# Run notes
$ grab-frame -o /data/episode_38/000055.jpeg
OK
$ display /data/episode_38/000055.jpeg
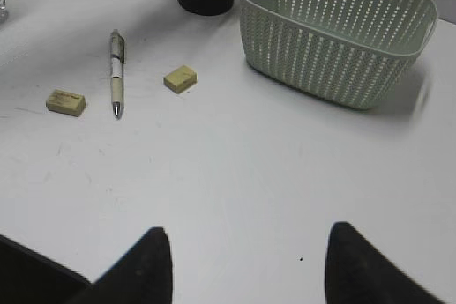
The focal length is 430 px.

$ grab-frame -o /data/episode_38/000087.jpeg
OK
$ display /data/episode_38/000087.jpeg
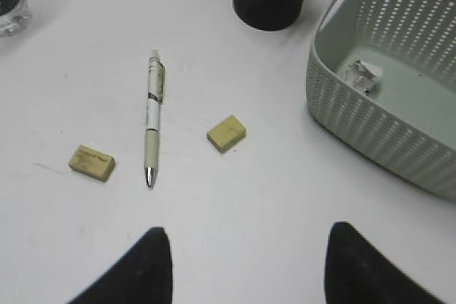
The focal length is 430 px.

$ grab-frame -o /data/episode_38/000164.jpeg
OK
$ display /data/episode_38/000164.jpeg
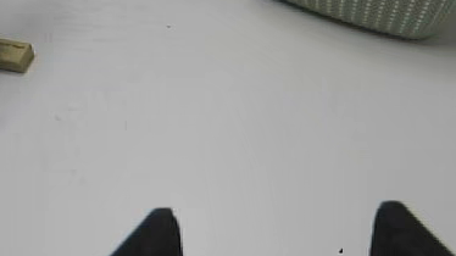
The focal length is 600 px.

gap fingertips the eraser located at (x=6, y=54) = 386 mm
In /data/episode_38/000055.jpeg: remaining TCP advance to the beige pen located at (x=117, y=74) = 379 mm
